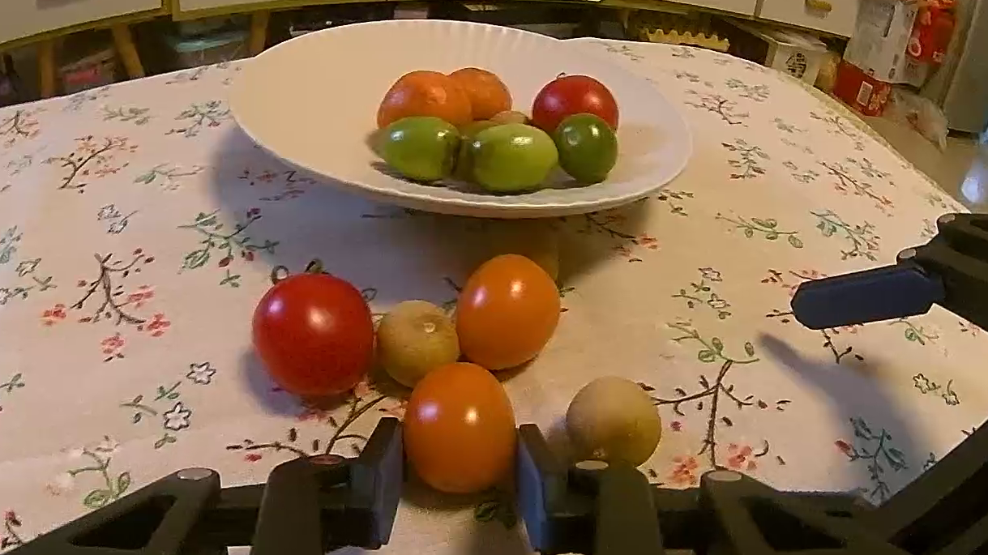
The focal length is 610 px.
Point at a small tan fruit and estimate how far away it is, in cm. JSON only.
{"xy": [417, 343], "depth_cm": 17.4}
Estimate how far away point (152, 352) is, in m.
0.18
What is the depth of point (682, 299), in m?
0.22
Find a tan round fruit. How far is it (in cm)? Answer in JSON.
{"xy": [612, 420], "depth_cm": 15.3}
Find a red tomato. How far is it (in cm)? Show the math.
Position in the image: (312, 333)
Opposite edges: (305, 273), (322, 401)
Apparent size = √((322 - 305)² + (401 - 273)²) = 129 px
Physical size ≈ 3.8 cm
Distance from the camera = focal length × physical size / apparent size = 610 × 3.8 / 129 = 18.0 cm
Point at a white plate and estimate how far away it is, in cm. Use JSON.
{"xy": [314, 108], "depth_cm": 27.2}
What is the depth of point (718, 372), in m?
0.19
